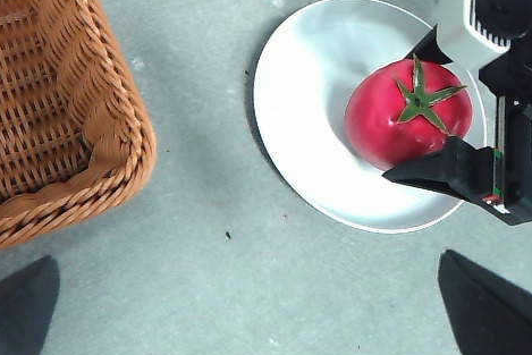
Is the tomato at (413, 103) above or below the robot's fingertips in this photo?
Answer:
In the photo, the tomato at (413, 103) is above the robot's fingertips.
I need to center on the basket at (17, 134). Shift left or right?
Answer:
Should be left.
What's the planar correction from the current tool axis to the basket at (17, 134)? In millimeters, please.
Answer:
Shift 148 mm to the left and 38 mm down.
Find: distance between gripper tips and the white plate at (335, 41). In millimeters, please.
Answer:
My estimate: 312 mm.
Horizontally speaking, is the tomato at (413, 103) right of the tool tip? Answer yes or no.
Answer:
Yes
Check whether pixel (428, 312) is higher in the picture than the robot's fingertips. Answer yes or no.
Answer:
No.
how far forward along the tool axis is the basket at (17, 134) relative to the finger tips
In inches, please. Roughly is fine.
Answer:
Roughly 8 in ahead of the tips.
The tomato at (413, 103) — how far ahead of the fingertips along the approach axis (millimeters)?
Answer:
Looks like 216 mm.
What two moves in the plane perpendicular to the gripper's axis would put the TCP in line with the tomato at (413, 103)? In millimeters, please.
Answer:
To center the tomato at (413, 103) on the tool axis, the gripper moves 103 mm to the right and 21 mm down.
